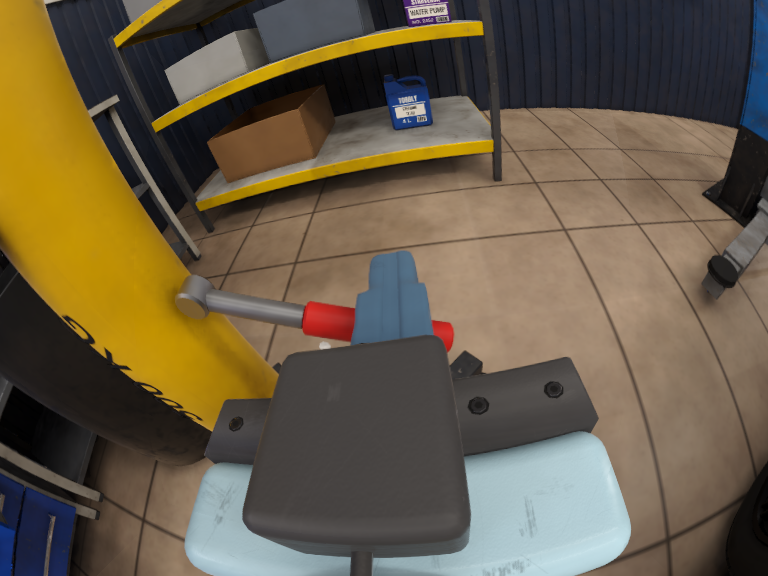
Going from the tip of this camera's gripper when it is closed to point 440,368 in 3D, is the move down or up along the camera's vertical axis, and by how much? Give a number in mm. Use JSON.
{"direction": "down", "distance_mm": 19}

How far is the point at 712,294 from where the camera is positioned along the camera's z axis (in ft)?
1.96

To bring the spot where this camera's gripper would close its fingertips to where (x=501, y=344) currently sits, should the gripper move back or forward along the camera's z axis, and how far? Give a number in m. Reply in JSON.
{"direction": "forward", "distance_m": 0.607}

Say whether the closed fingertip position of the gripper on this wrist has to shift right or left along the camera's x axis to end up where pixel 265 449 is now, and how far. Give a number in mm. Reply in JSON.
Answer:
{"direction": "left", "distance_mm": 24}

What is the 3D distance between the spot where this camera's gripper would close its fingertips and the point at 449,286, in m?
0.80

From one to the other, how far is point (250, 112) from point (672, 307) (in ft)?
7.34

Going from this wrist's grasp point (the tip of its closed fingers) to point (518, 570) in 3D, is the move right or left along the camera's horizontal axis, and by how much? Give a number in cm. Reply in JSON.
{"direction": "right", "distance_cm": 1.6}

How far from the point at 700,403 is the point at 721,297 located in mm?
438

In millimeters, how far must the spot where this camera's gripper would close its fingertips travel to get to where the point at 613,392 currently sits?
740

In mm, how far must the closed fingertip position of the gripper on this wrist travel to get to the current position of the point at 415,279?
27

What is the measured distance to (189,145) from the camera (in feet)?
6.62

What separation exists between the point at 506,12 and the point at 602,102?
1.00m

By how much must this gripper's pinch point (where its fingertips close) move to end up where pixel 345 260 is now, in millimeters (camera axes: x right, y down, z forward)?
(-142, -91, 957)

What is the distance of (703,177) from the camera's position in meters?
1.04

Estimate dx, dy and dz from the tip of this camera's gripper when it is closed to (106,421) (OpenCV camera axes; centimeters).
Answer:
(-58.5, 28.4, 28.6)

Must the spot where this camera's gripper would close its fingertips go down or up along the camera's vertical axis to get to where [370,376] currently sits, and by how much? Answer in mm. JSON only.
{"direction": "down", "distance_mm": 20}

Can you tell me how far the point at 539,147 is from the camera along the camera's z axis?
1434 millimetres

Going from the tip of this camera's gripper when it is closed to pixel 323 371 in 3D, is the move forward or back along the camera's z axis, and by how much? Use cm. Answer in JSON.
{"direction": "back", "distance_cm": 10.5}

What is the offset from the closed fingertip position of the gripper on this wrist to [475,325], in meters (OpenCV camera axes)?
(0.238, 0.106, 0.663)

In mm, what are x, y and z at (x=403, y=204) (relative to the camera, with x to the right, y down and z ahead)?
(80, -344, 1281)
